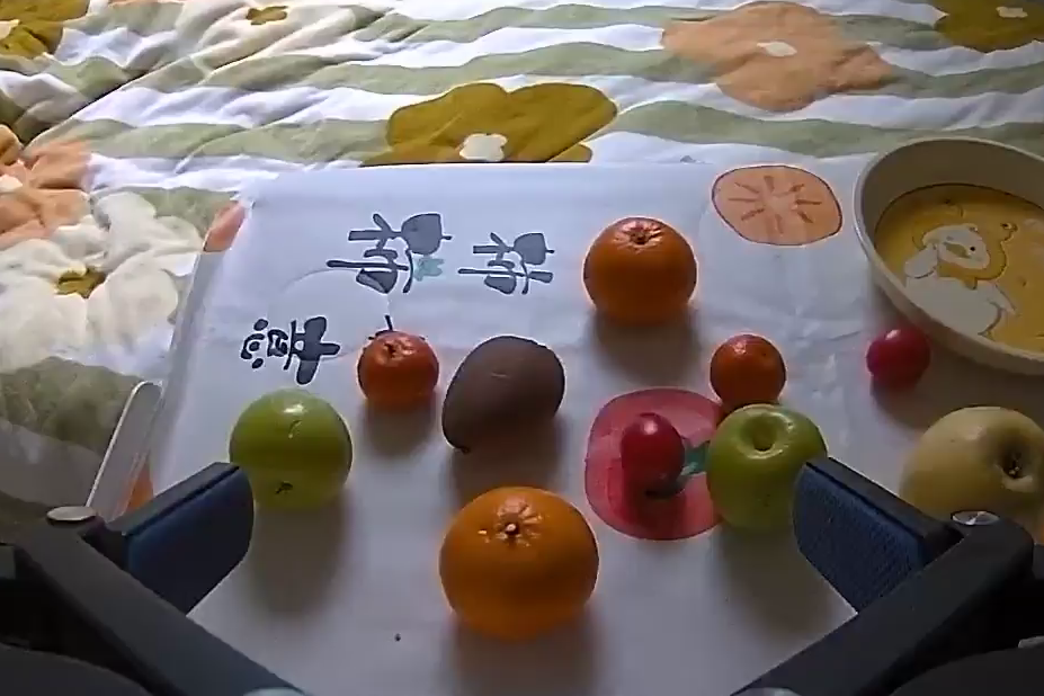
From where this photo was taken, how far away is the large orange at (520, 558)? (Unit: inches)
11.6
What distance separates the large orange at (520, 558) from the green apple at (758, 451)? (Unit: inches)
4.2
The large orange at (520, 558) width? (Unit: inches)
2.4
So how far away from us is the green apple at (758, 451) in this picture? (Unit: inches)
13.0
